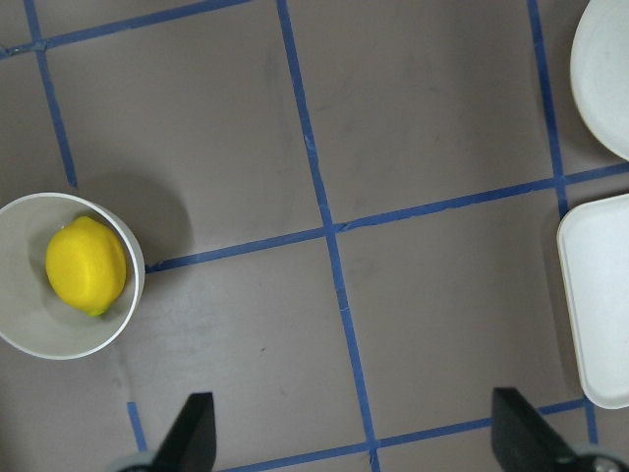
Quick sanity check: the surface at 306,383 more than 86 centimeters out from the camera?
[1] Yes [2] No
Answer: 2
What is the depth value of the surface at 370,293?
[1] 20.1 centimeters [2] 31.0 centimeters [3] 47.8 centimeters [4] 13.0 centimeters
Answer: 3
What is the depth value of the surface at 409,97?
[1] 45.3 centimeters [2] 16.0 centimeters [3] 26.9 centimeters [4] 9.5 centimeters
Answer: 1
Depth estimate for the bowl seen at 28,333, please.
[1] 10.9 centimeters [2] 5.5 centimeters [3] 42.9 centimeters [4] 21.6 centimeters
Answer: 3
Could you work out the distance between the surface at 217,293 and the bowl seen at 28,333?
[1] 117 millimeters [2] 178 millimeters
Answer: 2
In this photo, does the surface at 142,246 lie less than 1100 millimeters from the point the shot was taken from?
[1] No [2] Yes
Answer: 2
